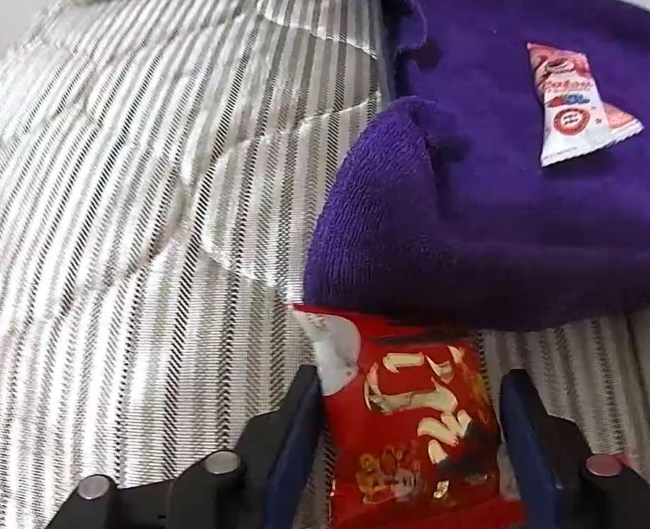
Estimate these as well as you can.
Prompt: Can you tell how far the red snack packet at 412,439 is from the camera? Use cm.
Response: 9.8 cm

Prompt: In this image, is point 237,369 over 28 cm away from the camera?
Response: no

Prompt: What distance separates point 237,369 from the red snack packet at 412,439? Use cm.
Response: 5.6 cm

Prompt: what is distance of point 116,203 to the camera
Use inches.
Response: 6.2 in

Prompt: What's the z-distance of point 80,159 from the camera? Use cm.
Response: 16.8 cm

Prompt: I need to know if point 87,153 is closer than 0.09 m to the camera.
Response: no

